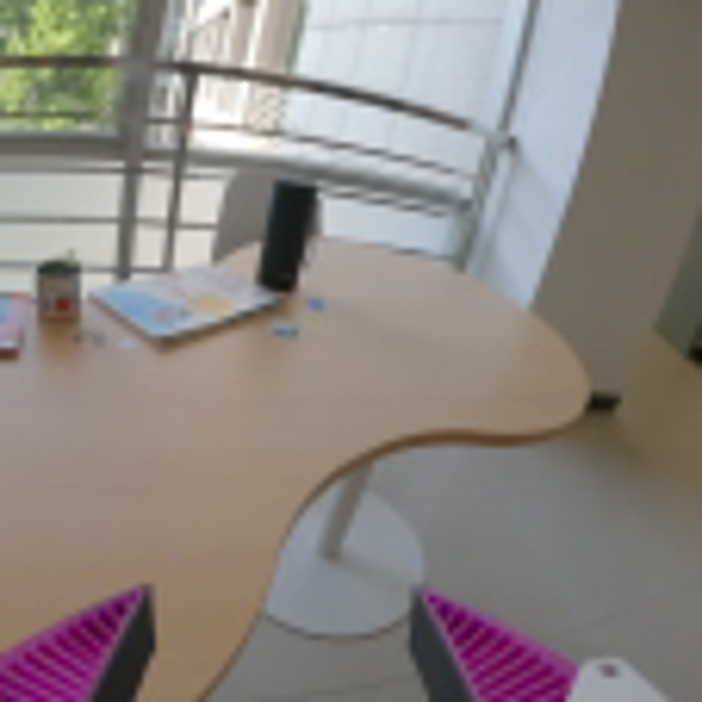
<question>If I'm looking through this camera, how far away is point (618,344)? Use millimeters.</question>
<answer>2500</answer>
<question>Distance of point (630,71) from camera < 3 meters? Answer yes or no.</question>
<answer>Yes.</answer>
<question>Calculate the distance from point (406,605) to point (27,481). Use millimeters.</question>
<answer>1138</answer>
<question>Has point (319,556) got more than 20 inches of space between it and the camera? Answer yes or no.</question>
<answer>Yes.</answer>
